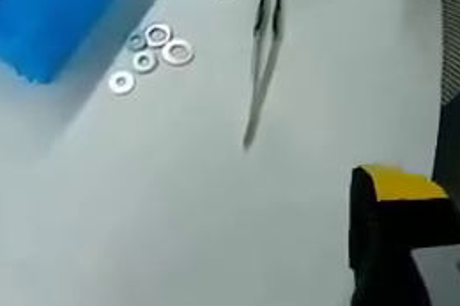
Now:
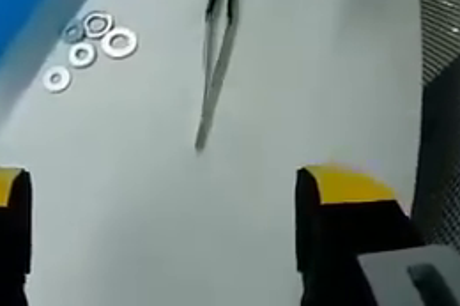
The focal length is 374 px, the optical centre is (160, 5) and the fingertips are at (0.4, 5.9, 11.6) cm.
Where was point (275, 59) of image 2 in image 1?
[314, 71]
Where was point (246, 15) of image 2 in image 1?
[290, 31]
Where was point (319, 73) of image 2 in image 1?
[354, 85]
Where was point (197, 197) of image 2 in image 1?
[243, 190]
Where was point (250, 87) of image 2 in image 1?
[294, 95]
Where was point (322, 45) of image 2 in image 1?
[358, 60]
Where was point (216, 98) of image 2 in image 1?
[262, 103]
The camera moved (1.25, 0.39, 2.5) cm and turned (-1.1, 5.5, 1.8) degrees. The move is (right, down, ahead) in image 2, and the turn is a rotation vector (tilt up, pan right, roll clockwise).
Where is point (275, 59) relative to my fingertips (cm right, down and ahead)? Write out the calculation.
In image 1: (314, 71)
Lens distortion: too large to triangulate
Estimated depth ≈ 19.7 cm
Right of the camera ≈ 6.3 cm
Down from the camera ≈ 3.0 cm
From the fingertips = (right, down, depth) − fingertips = (6.3, 3.0, 19.7) − (0.4, 5.9, 11.6) = (5.9, -2.9, 8.1) cm
Between the fingers? no
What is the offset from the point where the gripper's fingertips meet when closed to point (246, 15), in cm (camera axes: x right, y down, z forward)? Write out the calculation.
In image 1: (290, 31)
Lens distortion: small
Without the rotation = (290, 31) rotated by (1.1, -5.5, -1.8) degrees = (251, 20)
Shift in x = 251 − 246 = 5 px, too small to triangulate
Estimated depth ≈ 21.8 cm
Right of the camera = (x − centre x) × depth ÷ focal length = (246 − 160) × 21.8 ÷ 374 = 5.0 cm
Down from the camera = (y − centre y) × depth ÷ focal length = (15 − 5) × 21.8 ÷ 374 = 0.6 cm
From the fingertips = (right, down, depth) − fingertips = (5.0, 0.6, 21.8) − (0.4, 5.9, 11.6) = (4.6, -5.3, 10.2) cm
Between the fingers? no
